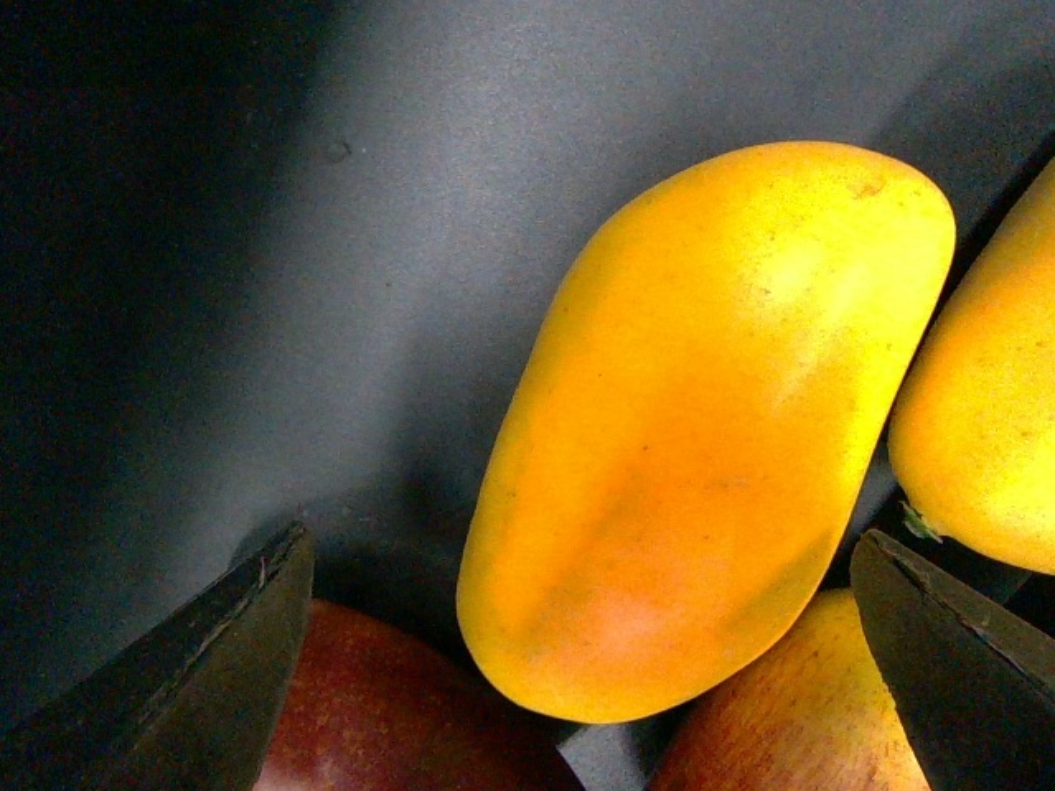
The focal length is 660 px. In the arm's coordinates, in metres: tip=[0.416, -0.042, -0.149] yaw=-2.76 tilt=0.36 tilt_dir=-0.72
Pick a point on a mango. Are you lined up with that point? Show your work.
Mango: at (708, 429)
Spot straight below the gripper: (579, 549)
Error right in the image ~ 0.018 m
Error up in the image ~ 0.020 m
Image right, in the arm's axes = (cos(yaw), sin(yaw)) = (cos(-2.76), sin(-2.76)) = (-0.928, -0.372)
Image up, in the arm's axes = (-sin(yaw), cos(yaw)) = (0.372, -0.928)
Move = error right * image right + error up * image up = 0.018 * (-0.928, -0.372) + 0.020 * (0.372, -0.928) = (-0.009, -0.025) m
New position = tip + move = (0.416, -0.042) + (-0.009, -0.025) = (0.407, -0.067) m
Length of the move = sqrt((-0.009)**2 + (-0.025)**2) = 0.027 m
Lined up (within 0.02 m)? 0.027 >= 0.02, so no
